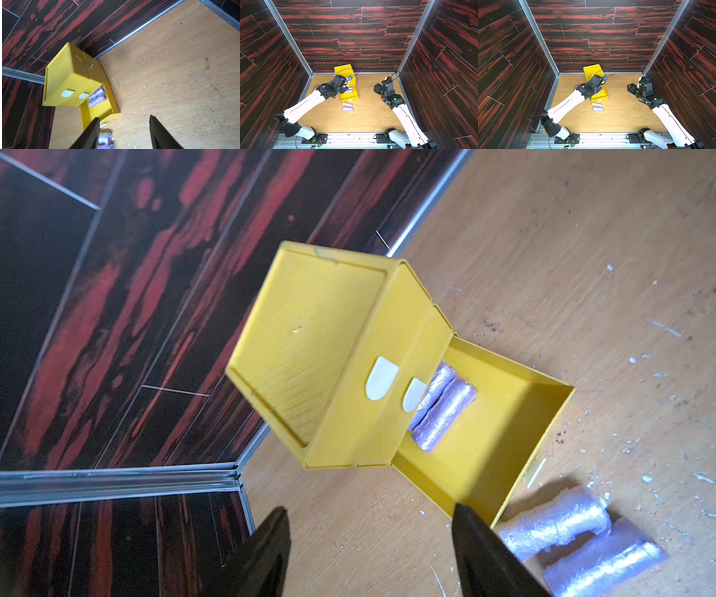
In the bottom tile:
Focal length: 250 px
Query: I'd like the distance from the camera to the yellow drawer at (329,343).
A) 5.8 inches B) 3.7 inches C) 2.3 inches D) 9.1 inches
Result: D) 9.1 inches
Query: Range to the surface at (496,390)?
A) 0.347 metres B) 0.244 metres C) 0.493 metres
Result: A) 0.347 metres
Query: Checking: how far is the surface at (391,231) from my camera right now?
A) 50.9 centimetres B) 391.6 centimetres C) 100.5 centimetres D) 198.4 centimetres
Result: A) 50.9 centimetres
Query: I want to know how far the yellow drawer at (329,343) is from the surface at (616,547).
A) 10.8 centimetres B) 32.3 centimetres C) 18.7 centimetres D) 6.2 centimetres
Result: B) 32.3 centimetres
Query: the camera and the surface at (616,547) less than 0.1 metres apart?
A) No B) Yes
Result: A) No
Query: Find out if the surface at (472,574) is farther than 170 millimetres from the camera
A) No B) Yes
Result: A) No
